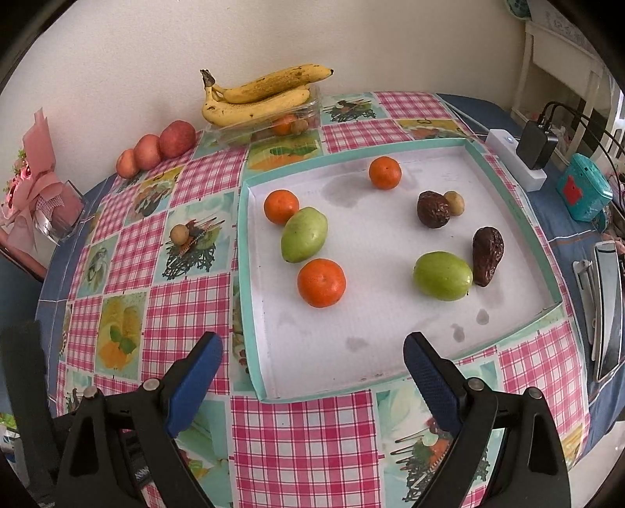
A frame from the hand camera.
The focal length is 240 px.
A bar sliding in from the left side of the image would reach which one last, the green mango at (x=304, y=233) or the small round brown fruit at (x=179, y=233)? the green mango
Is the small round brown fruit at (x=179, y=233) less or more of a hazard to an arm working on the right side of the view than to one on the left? less
